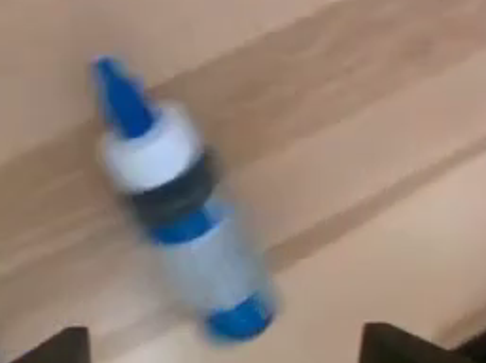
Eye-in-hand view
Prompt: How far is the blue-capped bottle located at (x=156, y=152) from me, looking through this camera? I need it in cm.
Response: 18.3 centimetres

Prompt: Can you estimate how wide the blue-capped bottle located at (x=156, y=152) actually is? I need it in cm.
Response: 2.9 centimetres

